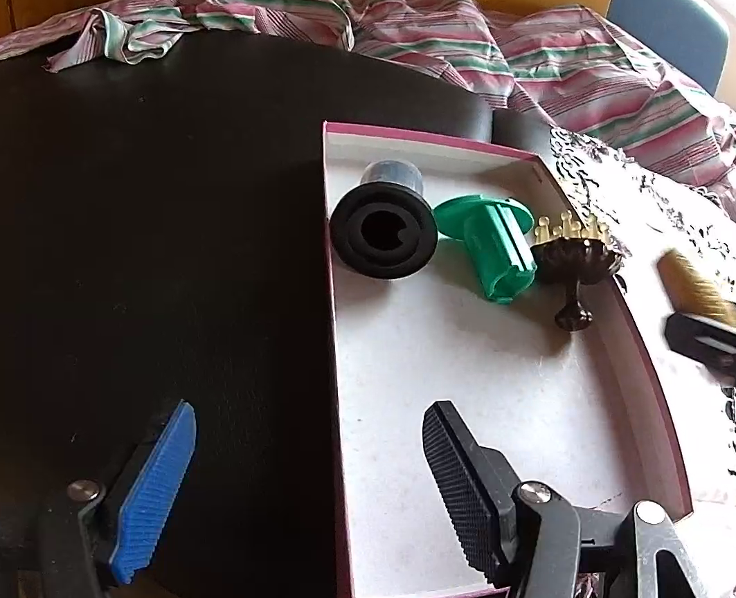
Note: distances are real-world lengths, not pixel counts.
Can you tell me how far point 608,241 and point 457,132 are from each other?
224mm

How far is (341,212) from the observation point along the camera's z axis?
0.226 m

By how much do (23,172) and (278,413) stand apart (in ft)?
0.960

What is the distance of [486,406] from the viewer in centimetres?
21.0

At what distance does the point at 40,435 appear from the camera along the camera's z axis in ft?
0.498

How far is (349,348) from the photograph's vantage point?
21.5 cm

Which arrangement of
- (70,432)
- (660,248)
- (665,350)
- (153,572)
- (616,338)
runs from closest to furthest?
(153,572) < (70,432) < (616,338) < (665,350) < (660,248)

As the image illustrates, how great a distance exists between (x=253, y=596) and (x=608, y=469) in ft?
0.632

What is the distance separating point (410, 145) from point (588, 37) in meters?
0.635

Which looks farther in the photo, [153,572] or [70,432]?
[70,432]

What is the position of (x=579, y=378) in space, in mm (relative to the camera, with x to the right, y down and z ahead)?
(130, 47, 233)

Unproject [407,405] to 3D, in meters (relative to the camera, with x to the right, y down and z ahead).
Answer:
(0.020, 0.051, 0.201)

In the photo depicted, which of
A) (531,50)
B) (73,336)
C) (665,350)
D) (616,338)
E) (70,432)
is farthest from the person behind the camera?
(531,50)

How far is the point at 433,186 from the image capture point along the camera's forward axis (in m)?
0.318

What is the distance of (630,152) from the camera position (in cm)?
58.7

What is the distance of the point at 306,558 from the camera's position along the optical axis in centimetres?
15.4

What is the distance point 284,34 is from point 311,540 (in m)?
0.649

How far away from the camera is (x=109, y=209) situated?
248mm

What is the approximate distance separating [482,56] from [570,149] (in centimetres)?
27.0

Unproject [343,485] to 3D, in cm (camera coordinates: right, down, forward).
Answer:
(-0.7, 6.8, 14.4)

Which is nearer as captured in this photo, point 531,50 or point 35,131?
point 35,131

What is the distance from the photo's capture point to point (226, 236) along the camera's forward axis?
25.3 centimetres

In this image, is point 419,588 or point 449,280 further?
point 449,280
